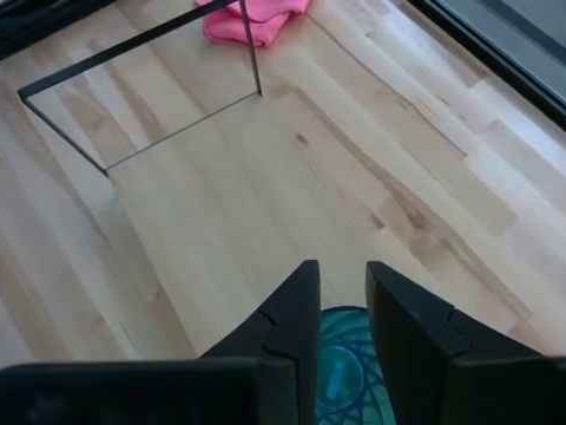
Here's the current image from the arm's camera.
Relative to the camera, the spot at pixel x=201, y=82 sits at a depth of 54 centimeters.
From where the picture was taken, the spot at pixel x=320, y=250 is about 41 centimeters away.
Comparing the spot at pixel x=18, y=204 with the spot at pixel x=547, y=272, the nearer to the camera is the spot at pixel x=547, y=272.
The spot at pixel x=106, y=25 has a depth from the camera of 59 centimeters.
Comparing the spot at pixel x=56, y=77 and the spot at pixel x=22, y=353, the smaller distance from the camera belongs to the spot at pixel x=56, y=77.
